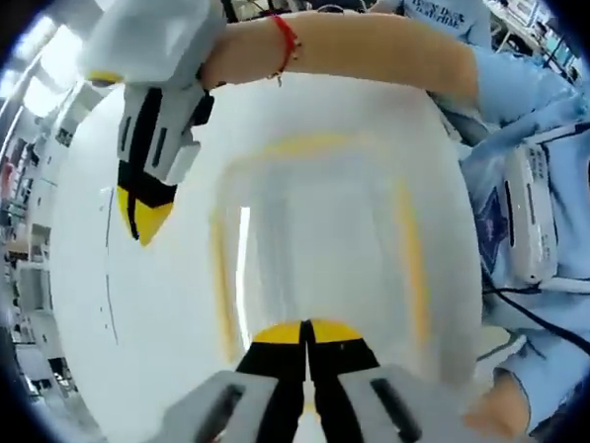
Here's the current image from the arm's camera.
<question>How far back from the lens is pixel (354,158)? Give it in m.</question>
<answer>0.220</answer>
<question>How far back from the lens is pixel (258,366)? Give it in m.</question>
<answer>0.061</answer>
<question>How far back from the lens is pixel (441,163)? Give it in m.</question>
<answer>0.202</answer>
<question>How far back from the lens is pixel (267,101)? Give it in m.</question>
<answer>0.258</answer>
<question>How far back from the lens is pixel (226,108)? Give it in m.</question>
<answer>0.268</answer>
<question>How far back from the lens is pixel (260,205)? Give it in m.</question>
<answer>0.226</answer>
